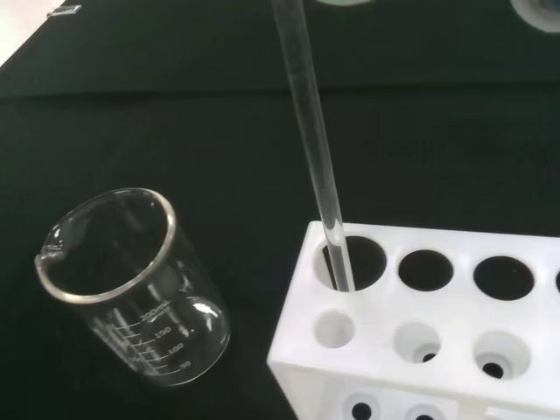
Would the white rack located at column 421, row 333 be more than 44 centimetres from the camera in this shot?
No
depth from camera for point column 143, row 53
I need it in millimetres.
Approximately 580 millimetres
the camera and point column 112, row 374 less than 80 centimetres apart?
Yes
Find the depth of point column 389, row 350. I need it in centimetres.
Approximately 19.4 centimetres
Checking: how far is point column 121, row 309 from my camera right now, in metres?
Approximately 0.242 metres
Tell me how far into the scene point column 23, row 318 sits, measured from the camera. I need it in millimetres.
Approximately 365 millimetres
